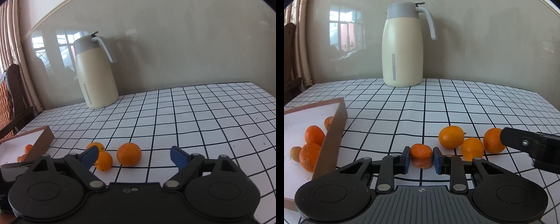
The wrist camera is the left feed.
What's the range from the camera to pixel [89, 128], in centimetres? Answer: 34.2 cm from the camera.
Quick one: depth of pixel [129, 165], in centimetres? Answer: It's 18.7 cm away.
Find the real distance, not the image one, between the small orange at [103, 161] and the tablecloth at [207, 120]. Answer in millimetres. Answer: Approximately 223 mm.
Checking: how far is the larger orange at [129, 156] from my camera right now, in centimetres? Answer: About 18.4 cm.
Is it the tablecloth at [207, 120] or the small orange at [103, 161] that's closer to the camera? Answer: It looks like the small orange is nearer.
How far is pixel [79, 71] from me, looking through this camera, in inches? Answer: 16.0 in from the camera.
